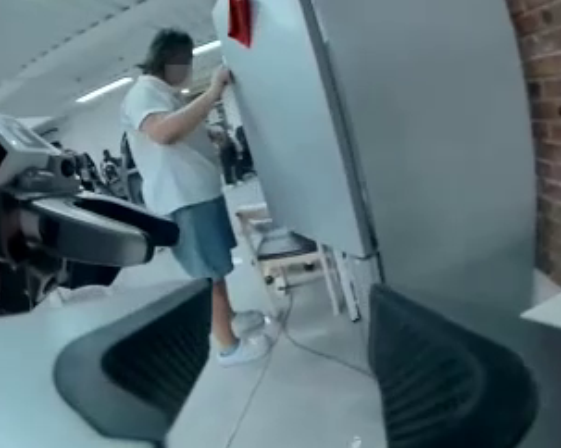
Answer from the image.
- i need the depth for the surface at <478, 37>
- 18.4 inches
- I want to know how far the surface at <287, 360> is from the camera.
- 52.9 inches
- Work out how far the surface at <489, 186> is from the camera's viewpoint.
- 24.2 inches
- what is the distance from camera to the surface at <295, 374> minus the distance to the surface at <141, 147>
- 8.7 inches
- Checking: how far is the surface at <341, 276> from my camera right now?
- 53.6 inches
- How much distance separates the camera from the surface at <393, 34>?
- 19.0 inches
